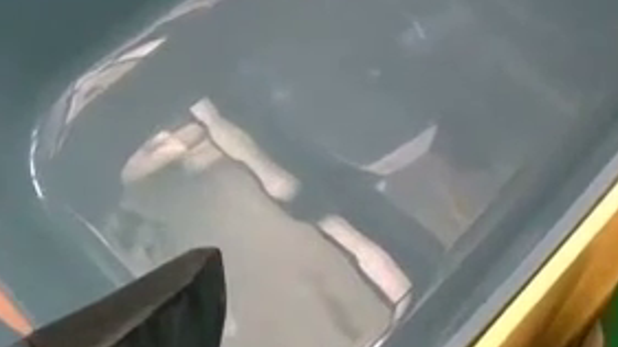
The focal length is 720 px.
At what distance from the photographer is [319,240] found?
24.3 centimetres

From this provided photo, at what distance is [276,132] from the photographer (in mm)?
262

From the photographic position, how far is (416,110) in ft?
0.858

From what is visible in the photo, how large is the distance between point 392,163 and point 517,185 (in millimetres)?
45

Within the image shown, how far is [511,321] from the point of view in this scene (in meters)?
0.109

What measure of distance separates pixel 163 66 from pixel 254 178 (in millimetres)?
59

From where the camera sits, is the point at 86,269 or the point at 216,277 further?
the point at 86,269

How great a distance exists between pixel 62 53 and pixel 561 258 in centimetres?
20.7

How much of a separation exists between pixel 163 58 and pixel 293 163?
67mm

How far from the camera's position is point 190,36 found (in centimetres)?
28.1

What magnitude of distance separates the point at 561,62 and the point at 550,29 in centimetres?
1.6

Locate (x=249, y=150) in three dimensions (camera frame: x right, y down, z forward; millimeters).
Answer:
(-20, -8, 260)

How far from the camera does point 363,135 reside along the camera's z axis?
0.849 ft

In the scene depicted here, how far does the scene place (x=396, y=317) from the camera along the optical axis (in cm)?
23.0

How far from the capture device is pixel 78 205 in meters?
0.255

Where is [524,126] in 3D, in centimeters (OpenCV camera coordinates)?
(8.0, -1.8, 25.5)

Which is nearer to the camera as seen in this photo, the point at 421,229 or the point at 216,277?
the point at 216,277

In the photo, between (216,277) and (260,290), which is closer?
(216,277)

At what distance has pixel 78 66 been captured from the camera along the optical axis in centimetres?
27.1

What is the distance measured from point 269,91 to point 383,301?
91mm

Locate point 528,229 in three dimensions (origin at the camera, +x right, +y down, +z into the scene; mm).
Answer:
(75, 19, 234)
